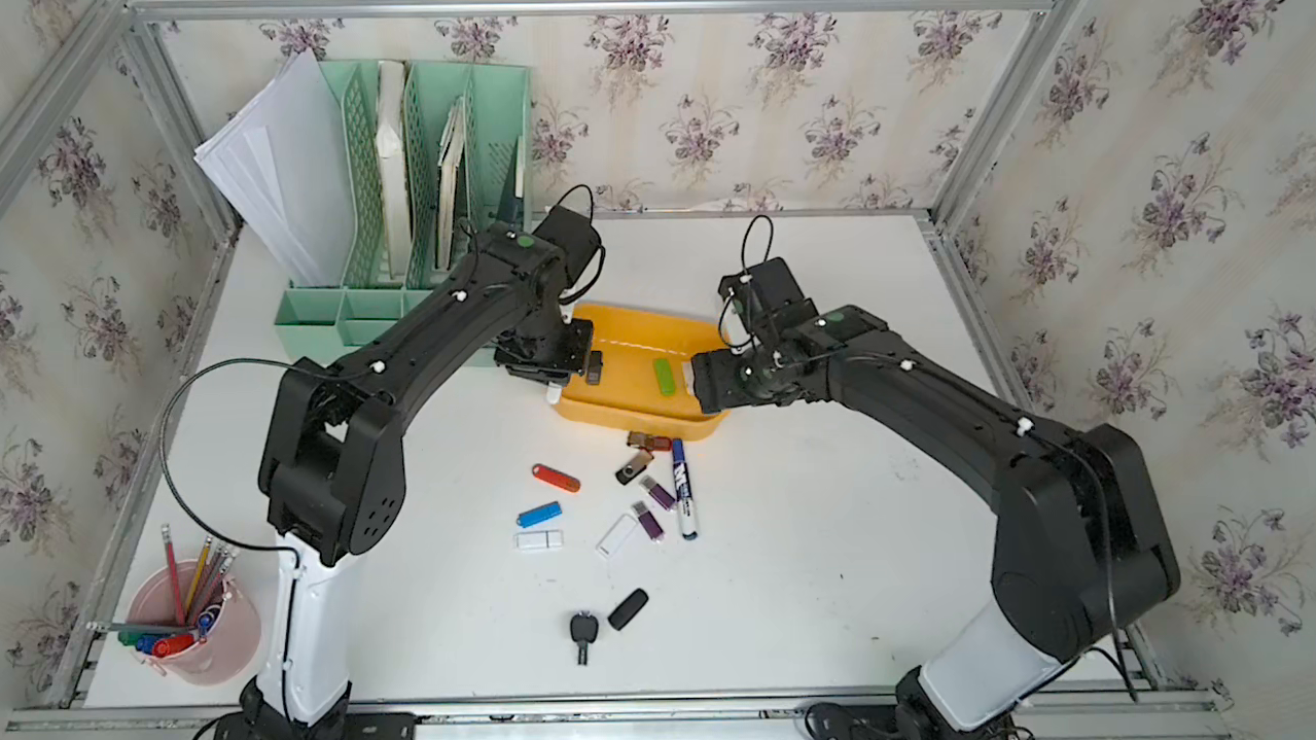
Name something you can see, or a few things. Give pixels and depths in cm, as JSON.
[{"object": "blue usb drive", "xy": [549, 513], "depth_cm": 90.7}, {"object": "white paper stack", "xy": [286, 156], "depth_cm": 96.0}, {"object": "red usb drive", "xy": [552, 476], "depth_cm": 95.2}, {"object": "purple usb drive", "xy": [654, 491], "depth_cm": 92.8}, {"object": "white book in organizer", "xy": [391, 141], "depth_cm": 94.3}, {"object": "black oval usb drive", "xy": [638, 598], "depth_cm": 84.5}]
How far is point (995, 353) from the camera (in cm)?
112.6
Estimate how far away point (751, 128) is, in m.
1.163
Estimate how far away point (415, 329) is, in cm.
57.7
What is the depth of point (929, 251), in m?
1.211
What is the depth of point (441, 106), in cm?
108.2
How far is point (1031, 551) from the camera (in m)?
0.461
